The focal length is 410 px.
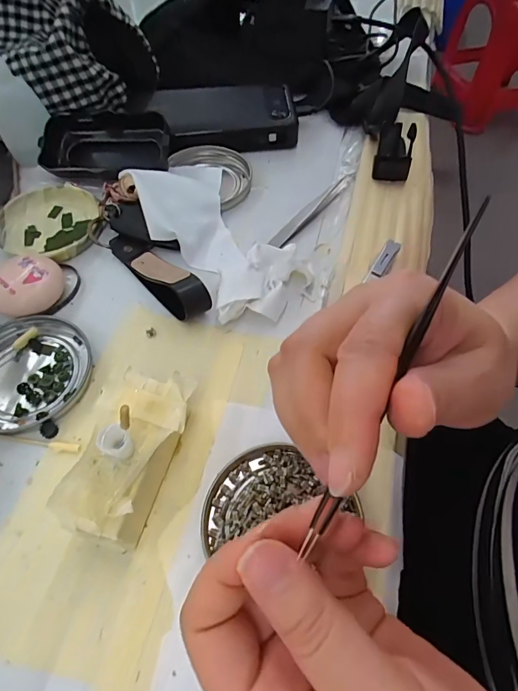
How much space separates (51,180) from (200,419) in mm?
262

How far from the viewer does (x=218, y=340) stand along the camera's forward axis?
0.276 metres

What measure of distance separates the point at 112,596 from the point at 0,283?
202mm

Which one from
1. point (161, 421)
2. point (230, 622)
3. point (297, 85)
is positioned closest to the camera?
point (230, 622)

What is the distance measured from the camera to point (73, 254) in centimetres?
31.6

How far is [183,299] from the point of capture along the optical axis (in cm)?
26.5

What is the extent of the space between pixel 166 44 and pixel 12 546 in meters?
0.444

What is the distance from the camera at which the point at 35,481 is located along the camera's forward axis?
0.756 feet

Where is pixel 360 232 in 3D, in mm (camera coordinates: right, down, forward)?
(78, -87, 316)

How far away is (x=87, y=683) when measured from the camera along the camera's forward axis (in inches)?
7.25

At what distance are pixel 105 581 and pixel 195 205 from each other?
257 millimetres

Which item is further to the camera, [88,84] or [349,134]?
[349,134]

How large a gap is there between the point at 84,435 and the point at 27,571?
0.232 feet

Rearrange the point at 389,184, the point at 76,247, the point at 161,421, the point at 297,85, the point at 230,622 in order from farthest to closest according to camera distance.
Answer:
the point at 297,85
the point at 389,184
the point at 76,247
the point at 161,421
the point at 230,622

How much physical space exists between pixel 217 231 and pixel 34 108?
188 millimetres

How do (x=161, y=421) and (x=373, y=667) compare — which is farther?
(x=161, y=421)

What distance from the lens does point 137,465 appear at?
200mm

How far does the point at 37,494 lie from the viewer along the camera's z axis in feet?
0.744

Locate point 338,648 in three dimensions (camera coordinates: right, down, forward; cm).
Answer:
(2.2, 8.3, 11.4)

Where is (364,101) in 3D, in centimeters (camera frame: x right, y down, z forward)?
(10.3, -23.7, 40.1)

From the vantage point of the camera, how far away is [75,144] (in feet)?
1.210

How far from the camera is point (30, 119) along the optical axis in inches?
13.66

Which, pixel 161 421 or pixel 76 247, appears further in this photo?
pixel 76 247
